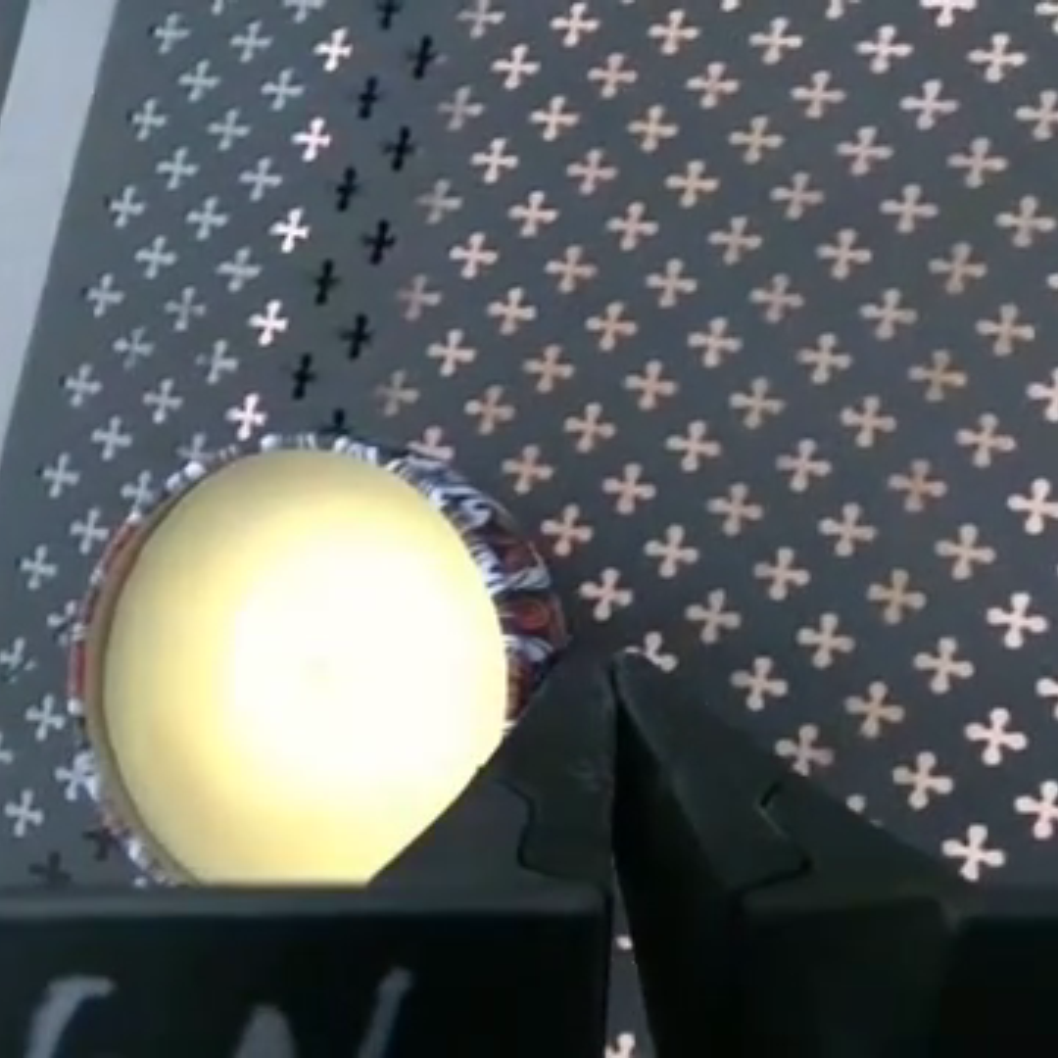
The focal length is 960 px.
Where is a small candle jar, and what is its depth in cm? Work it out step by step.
Location: (318, 633)
Opposite edges: (114, 834), (466, 483)
Size in pixels = √((466 - 114)² + (834 - 483)²) = 497 px
Actual size ≈ 6.9 cm
Depth = focal length × actual size / size in pixels = 960 × 6.9 / 497 = 13.3 cm
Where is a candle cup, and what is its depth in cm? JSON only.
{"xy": [512, 574], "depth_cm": 12.5}
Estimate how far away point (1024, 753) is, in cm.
12.7
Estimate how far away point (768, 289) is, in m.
0.141
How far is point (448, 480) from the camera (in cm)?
13.0
